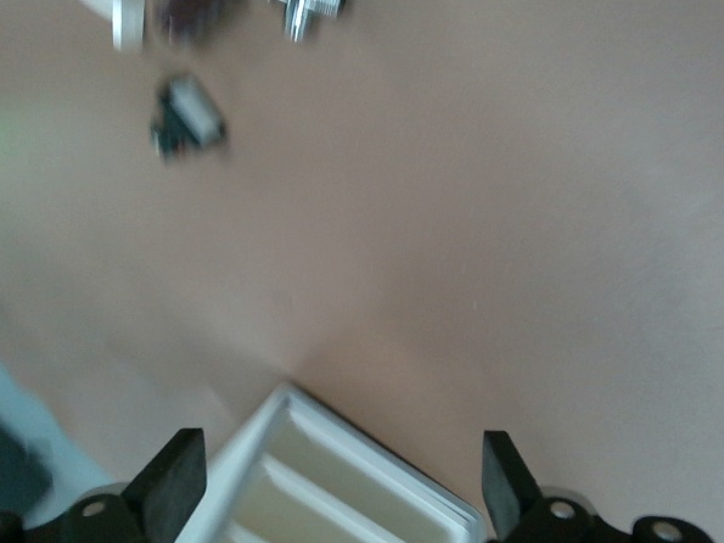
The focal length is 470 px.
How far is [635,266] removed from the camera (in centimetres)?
34.1

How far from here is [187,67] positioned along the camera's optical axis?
36.5 cm

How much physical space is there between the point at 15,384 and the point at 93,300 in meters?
0.28

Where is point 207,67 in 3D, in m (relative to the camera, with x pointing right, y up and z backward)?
(-0.117, 0.155, -0.361)

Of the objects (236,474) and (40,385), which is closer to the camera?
(236,474)

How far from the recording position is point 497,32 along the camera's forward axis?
29.3cm

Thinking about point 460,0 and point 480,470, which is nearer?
point 460,0

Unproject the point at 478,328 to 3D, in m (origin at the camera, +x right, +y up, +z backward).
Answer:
(0.102, -0.050, -0.409)

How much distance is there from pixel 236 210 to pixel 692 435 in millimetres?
447

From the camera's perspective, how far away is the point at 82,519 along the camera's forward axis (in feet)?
0.33

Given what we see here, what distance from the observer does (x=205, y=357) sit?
1.762 feet

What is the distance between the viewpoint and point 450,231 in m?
0.37

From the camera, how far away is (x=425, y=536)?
1.729 feet

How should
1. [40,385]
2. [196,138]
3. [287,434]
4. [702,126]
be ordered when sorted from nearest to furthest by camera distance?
1. [702,126]
2. [196,138]
3. [287,434]
4. [40,385]

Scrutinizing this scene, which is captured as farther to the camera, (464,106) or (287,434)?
(287,434)

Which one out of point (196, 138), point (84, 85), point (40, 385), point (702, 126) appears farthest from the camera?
point (40, 385)

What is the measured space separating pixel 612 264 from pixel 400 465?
316 millimetres

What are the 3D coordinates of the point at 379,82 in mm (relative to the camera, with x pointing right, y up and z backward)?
(12, 132, -330)

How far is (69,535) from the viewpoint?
0.10 metres

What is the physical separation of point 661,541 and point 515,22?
0.945 ft

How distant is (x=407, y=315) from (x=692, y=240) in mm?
225

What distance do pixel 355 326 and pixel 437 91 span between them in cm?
22.4

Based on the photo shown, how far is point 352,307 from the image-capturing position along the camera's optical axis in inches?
17.25
